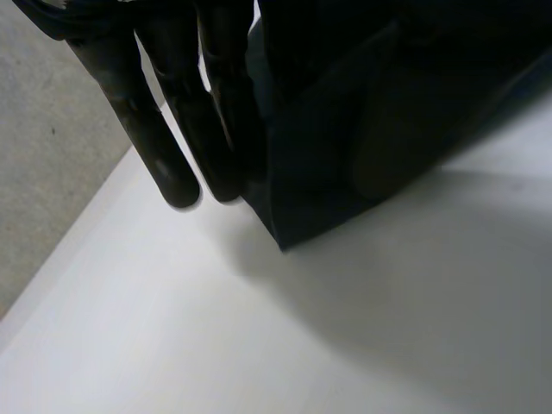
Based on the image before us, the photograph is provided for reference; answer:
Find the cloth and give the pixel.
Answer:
(345, 128)

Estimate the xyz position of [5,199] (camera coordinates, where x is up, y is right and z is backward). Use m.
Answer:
(0.015, -0.396, -0.490)

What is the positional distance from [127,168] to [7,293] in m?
0.275

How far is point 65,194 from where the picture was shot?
0.530 m

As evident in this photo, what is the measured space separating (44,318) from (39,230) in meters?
0.247

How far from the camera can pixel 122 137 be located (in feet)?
1.827

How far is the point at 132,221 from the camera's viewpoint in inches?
12.47

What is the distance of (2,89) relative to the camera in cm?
46.4

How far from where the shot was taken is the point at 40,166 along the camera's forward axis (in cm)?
50.5

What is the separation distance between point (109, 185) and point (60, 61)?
0.192m

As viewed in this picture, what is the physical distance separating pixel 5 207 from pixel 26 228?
0.040 metres

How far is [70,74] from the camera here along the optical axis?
0.502m

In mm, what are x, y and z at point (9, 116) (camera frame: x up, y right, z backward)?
(131, -377, -474)

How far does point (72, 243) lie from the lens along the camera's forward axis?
1.551 ft

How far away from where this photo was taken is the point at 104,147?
547 mm
